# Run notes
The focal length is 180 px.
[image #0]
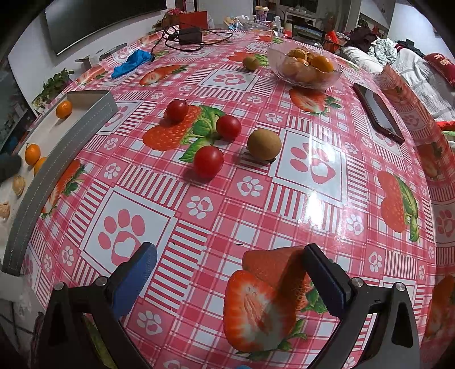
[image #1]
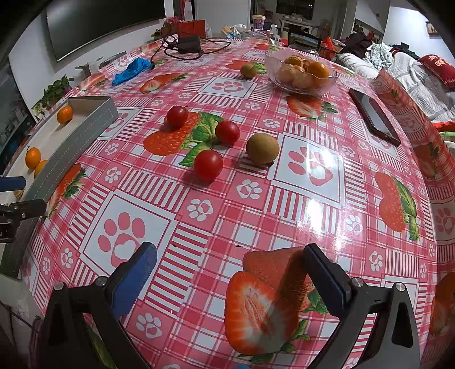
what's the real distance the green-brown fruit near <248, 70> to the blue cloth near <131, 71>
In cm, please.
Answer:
27.4
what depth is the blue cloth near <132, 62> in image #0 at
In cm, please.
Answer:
26.4
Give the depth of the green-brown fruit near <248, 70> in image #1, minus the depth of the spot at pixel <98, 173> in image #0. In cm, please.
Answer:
9.2
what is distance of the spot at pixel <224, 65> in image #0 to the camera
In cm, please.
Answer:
24.2
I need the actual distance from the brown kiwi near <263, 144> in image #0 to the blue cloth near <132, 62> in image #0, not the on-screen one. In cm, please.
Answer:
37.7
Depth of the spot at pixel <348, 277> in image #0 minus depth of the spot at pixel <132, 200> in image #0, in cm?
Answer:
-6.2
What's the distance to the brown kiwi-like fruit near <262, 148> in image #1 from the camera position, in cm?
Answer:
13.1
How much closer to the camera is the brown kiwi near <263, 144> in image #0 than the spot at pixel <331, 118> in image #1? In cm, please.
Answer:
6.7
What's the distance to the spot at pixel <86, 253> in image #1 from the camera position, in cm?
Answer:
10.2
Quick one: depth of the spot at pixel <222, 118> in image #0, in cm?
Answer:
14.4
